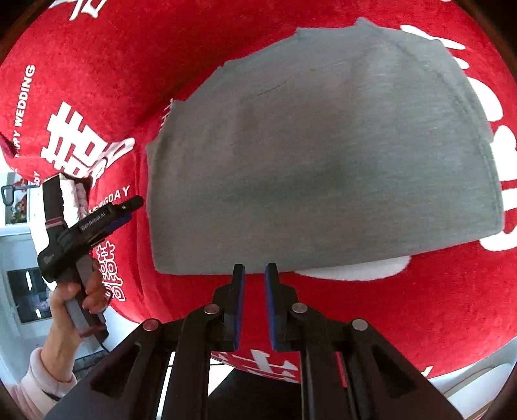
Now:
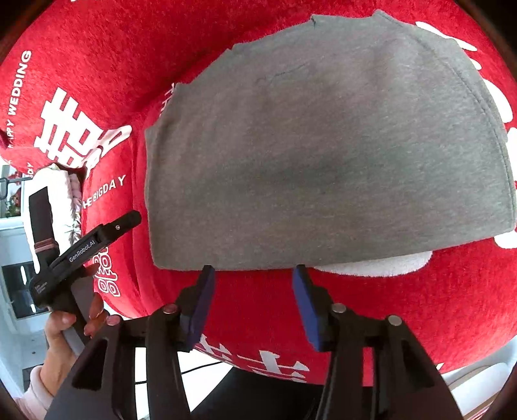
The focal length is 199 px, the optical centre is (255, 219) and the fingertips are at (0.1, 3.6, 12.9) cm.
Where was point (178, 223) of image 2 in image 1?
[176, 233]
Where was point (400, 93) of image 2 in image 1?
[375, 103]
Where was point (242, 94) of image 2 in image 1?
[231, 110]
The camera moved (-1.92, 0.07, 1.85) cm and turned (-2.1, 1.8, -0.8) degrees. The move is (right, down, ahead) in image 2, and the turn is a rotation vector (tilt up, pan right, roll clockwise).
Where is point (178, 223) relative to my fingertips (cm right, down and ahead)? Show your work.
Same point in image 1: (176, 233)
Lens distortion: small
Without the rotation = (176, 233) rotated by (2.1, -1.8, 0.8) degrees = (169, 225)
Disparity in x = 169 - 178 = -9 px, too small to triangulate
Estimated depth: about 22.2 cm
Right of the camera: about -9.1 cm
Down from the camera: about 0.6 cm
Offset = (right, down, depth) - fingertips = (-9.1, 0.6, 22.2) - (0.1, 3.6, 12.9) = (-9.2, -3.0, 9.3) cm
Between the fingers? no
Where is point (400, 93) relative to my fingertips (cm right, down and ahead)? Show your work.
Same point in image 1: (375, 103)
Lens distortion: too large to triangulate
Estimated depth: about 11.1 cm
Right of the camera: about 12.6 cm
Down from the camera: about -11.0 cm
Offset = (right, down, depth) - fingertips = (12.6, -11.0, 11.1) - (0.1, 3.6, 12.9) = (12.5, -14.6, -1.8) cm
Between the fingers? no
